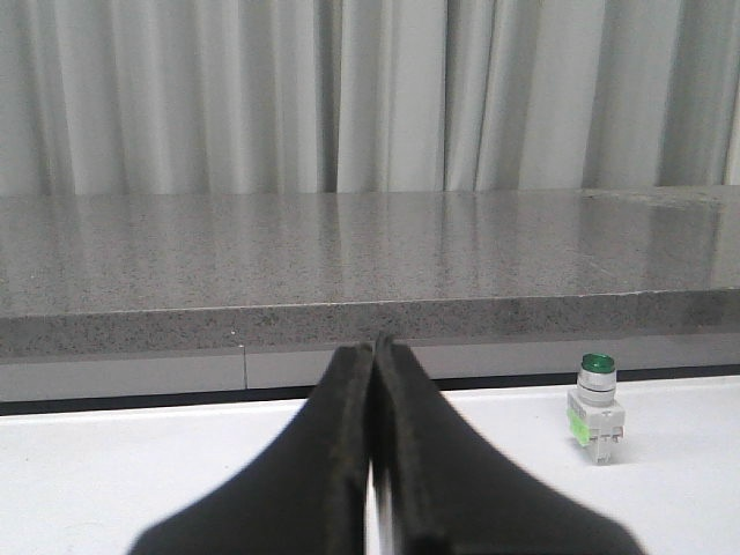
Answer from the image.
How long is the green-capped white push-button switch? No need to be exact.
The object referred to as the green-capped white push-button switch is roughly 8 centimetres long.
Would you mind estimating how wide the green-capped white push-button switch is? No need to be exact.
To fit around the green-capped white push-button switch, the fingers should spread 4 centimetres.
What is the depth value of the green-capped white push-button switch? No need to be exact.
The camera sees the green-capped white push-button switch at a depth of 43 centimetres.
